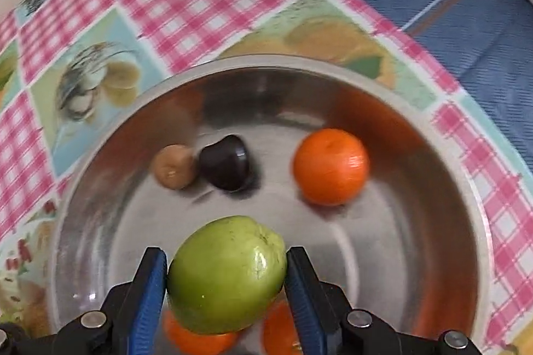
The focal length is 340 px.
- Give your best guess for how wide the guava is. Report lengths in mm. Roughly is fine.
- Around 39 mm
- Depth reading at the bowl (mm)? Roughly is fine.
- Around 117 mm
